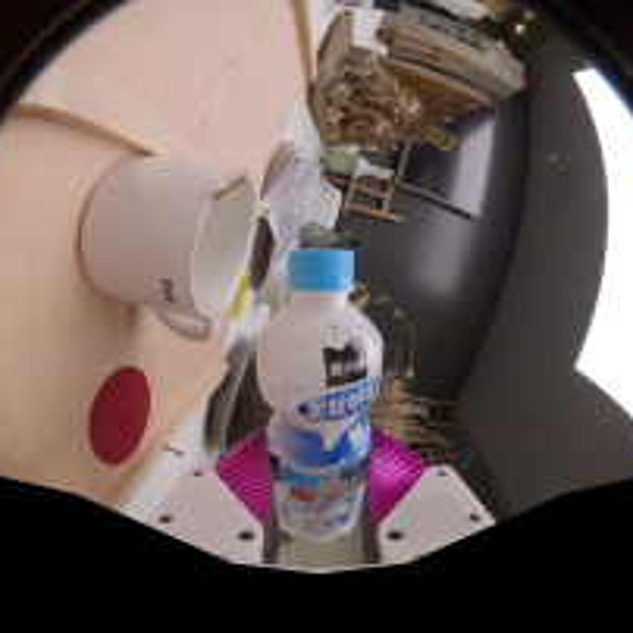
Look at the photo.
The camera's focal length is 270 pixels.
Q1. Less than 24 cm between the lens and the dried plant arrangement at (371, 117)? (Y/N)
A1. N

Q2. In this picture, how far from the camera is the spot at pixel (418, 161)?
A2. The spot at pixel (418, 161) sits about 209 cm away.

Q3. Find the distance between the round red coaster at (117, 415) and the camera.
A3. I'd estimate 16 cm.

Q4. How far apart are the dried plant arrangement at (371, 117) and the round red coaster at (117, 415) in real space, point to point?
A4. Around 73 cm.

Q5. How much distance separates the camera from the dark ceiling at (518, 258)?
A5. About 223 cm.

Q6. Need depth of the white mug at (177, 239) from the camera.
A6. It's roughly 10 cm from the lens.

Q7. How much distance lies between the spot at pixel (333, 415) and the dark ceiling at (518, 258), point to point?
A7. That's roughly 307 cm.

